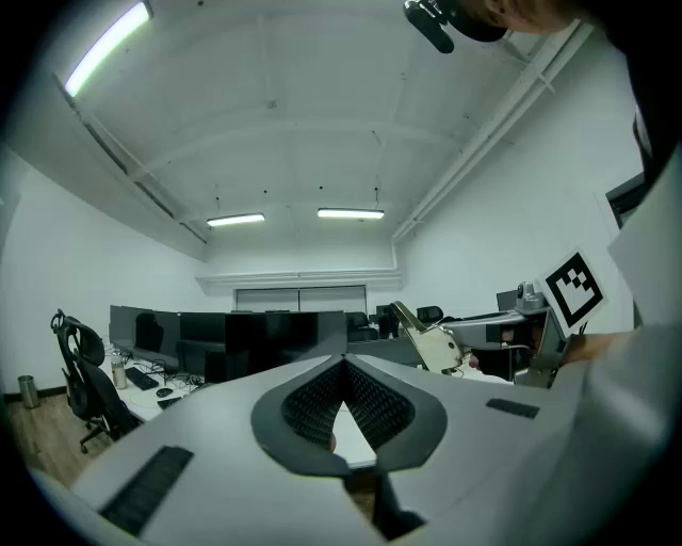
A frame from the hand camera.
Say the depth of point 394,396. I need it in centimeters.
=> Point 394,396 sits about 6.0 cm away.
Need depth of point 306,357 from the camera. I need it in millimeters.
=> Estimated at 724 mm.
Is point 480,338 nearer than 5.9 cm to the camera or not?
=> Nope
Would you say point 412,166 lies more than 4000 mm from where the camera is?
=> Nope
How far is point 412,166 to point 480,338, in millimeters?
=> roughly 3163 mm
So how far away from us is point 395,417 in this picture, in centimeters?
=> 5.7 cm, roughly.
